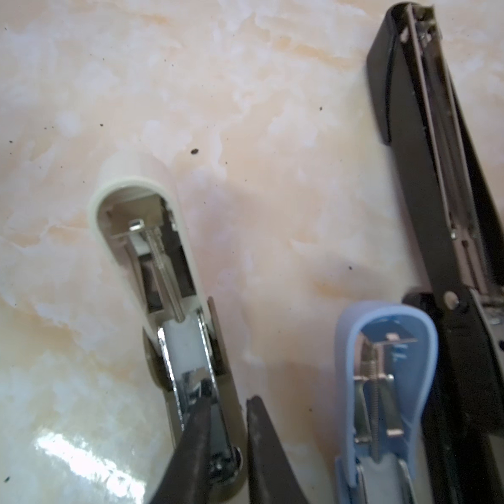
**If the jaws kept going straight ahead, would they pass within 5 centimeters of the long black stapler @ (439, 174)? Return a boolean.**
False

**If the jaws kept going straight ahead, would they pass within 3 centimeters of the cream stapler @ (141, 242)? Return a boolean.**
False

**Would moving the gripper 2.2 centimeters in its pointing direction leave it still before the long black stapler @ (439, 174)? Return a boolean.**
True

